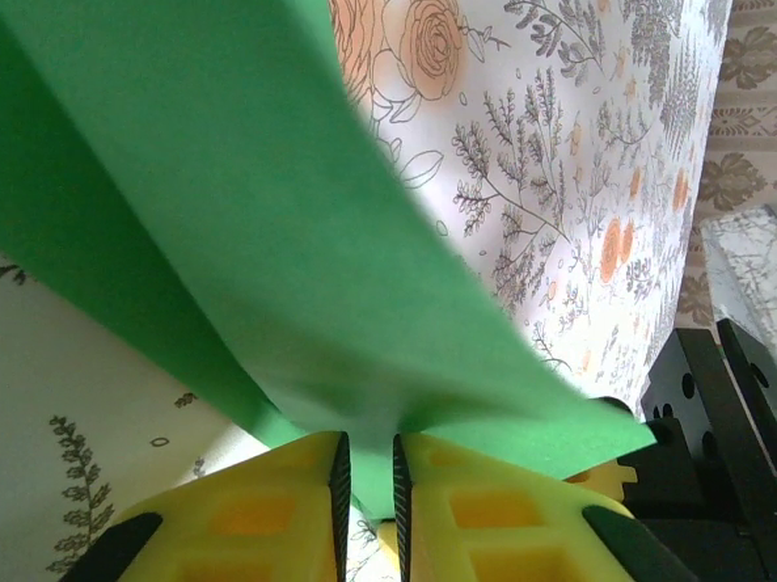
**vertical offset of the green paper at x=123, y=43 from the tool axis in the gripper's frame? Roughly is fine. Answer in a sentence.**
In tool coordinates, the vertical delta from the gripper's pointing axis to the green paper at x=123, y=43 is 69mm up.

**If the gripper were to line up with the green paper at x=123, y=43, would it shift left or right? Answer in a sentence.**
To bring the tool in line with the green paper at x=123, y=43, nudge it left.

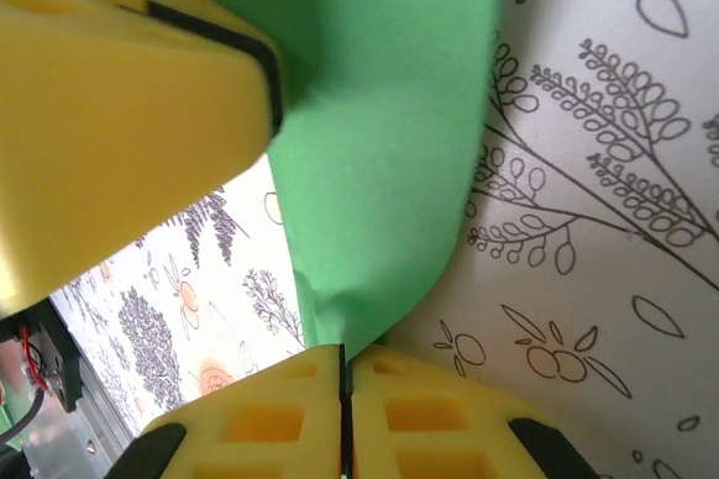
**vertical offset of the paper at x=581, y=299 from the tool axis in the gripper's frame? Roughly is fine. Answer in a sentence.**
In tool coordinates, the vertical delta from the gripper's pointing axis to the paper at x=581, y=299 is 29mm up.

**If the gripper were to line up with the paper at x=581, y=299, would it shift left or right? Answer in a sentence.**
To bring the tool in line with the paper at x=581, y=299, nudge it right.

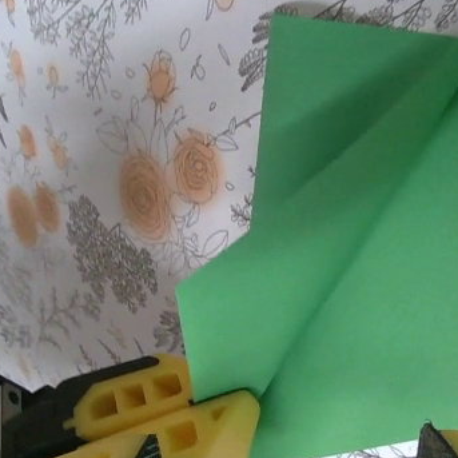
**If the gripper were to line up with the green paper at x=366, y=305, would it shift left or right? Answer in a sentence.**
To bring the tool in line with the green paper at x=366, y=305, nudge it right.

